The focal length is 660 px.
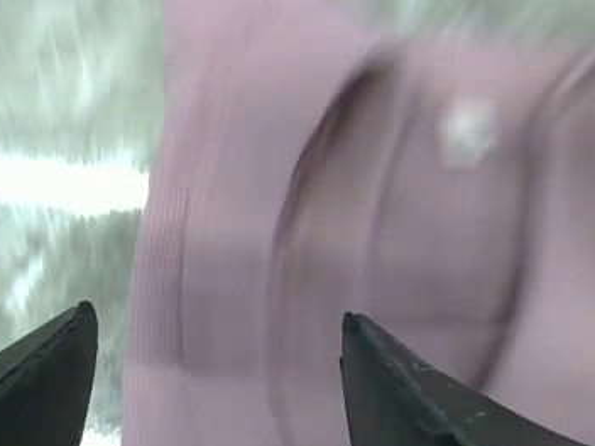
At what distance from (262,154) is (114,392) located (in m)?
0.083

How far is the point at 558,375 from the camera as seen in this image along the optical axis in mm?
203

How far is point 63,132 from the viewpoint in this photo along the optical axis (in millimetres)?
185

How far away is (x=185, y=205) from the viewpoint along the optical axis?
189 mm

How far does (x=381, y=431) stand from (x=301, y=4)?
126 mm

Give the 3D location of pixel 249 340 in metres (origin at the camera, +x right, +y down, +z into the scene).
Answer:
(-0.014, 0.035, 0.195)

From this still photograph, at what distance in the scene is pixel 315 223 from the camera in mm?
195

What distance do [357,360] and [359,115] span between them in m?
0.084

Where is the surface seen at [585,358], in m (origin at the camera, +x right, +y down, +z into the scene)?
(0.086, 0.041, 0.205)

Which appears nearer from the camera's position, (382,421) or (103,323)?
(382,421)

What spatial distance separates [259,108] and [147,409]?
0.309 ft

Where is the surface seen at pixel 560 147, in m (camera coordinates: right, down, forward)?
(0.077, -0.022, 0.202)

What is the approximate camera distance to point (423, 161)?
19.8 centimetres

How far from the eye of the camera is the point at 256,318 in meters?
0.195

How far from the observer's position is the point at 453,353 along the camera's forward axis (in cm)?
20.3

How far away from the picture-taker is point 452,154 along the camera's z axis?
0.199 metres

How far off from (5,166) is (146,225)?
0.143 ft

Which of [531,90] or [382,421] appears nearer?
[382,421]

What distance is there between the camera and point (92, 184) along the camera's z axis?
0.187 meters

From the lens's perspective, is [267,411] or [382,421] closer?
[382,421]

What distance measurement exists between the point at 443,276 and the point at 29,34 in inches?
5.46
